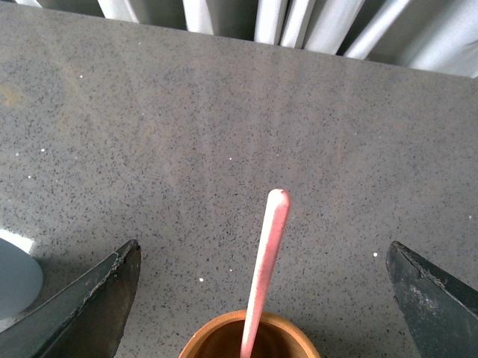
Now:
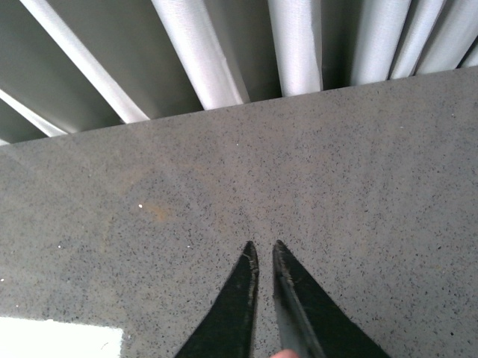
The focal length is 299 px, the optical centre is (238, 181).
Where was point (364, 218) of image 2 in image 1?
[190, 154]
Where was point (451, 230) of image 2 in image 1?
[253, 183]
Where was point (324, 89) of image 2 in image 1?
[218, 34]
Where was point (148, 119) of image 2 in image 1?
[39, 6]
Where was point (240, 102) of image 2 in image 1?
[136, 21]
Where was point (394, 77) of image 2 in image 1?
[282, 44]
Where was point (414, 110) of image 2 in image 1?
[282, 77]
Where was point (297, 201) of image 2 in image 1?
[141, 124]
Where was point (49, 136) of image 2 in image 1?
out of view
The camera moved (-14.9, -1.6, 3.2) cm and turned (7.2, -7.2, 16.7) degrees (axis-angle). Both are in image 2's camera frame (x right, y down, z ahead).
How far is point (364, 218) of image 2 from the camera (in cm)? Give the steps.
Same point in image 1: (190, 154)
Lens distortion: small
Corrected for the turn = (190, 154) rotated by (-7.2, 7.2, -16.7) degrees = (227, 201)
Shift in x = 227 - 364 = -137 px
Pixels from centre = 227 - 238 = -11 px
Depth = (focal length * move right - pixels from centre * move ahead) / shift = (299 * (-14.9) - (-11) * 3.2) / (-137) = (-4455.1 - (-35.2)) / (-137) = -4419.9 / (-137) = 32.3 cm
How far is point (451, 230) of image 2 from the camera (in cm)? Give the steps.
Same point in image 1: (253, 183)
Lens distortion: small
Corrected for the turn = (253, 183) rotated by (-7.2, 7.2, -16.7) degrees = (296, 211)
Shift in x = 296 - 451 = -155 px
Pixels from centre = 296 - 238 = 58 px
Depth = (focal length * move right - pixels from centre * move ahead) / shift = (299 * (-14.9) - 58 * 3.2) / (-155) = (-4455.1 - 185.6) / (-155) = -4640.7 / (-155) = 29.9 cm
